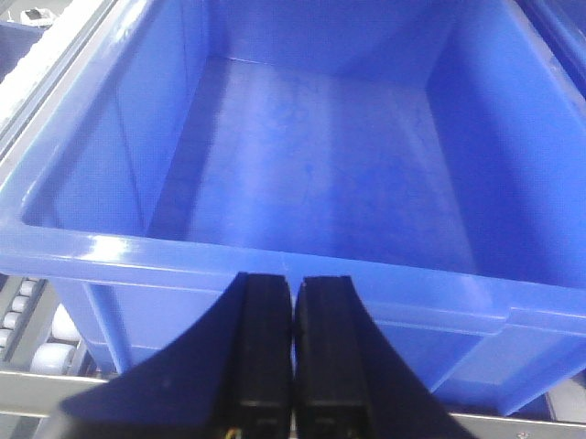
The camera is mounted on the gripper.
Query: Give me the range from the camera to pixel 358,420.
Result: I'd estimate 71 millimeters.
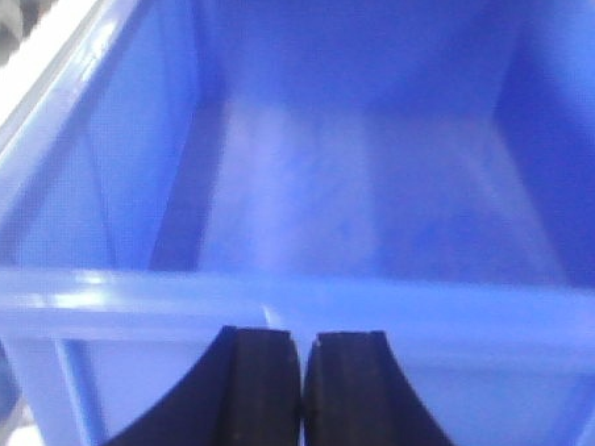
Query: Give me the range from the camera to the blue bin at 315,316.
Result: I'd estimate 219 millimeters.
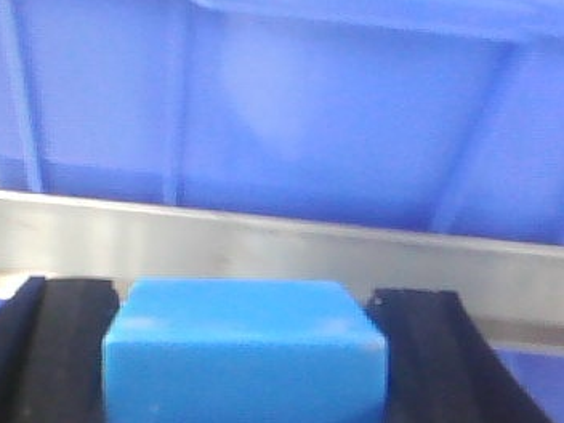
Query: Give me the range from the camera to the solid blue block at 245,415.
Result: I'd estimate 97 millimeters.
